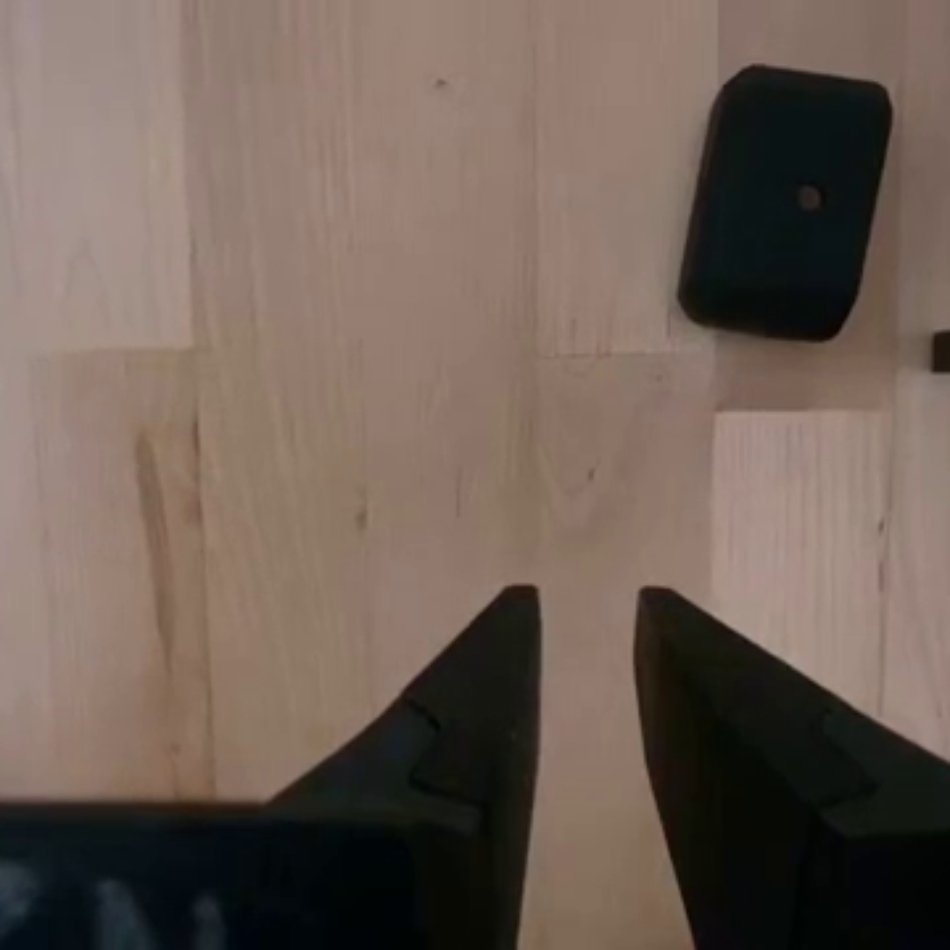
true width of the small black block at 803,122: 4.2 cm.
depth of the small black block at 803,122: 20.0 cm.
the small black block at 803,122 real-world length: 6.2 cm.
